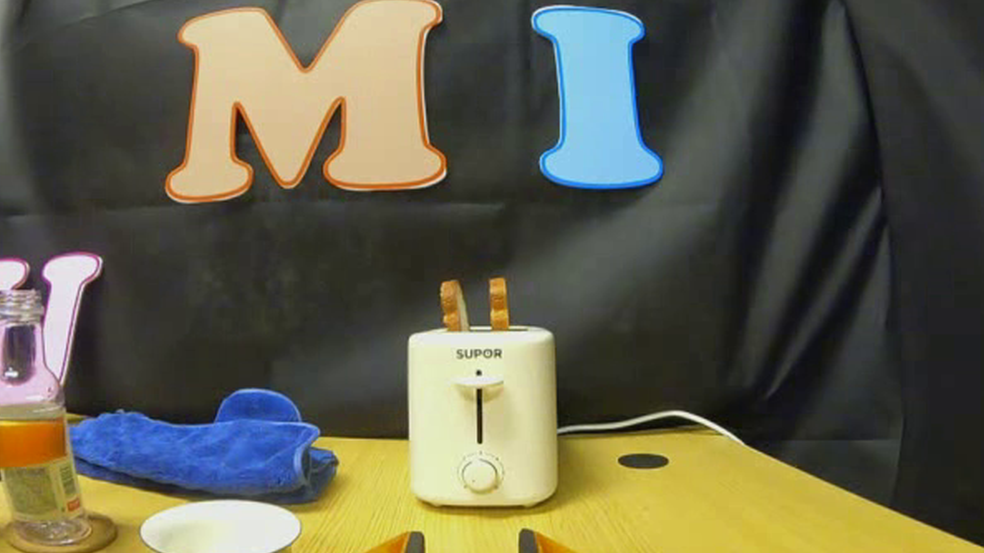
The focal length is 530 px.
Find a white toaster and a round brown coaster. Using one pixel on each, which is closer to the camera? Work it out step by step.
White toaster: pixel (481, 375), depth ≈ 42.1 cm
Round brown coaster: pixel (98, 540), depth ≈ 28.2 cm
Depths: 28.2 < 42.1
Answer: round brown coaster
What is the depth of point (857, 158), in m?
0.592
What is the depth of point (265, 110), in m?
0.602
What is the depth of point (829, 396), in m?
0.639
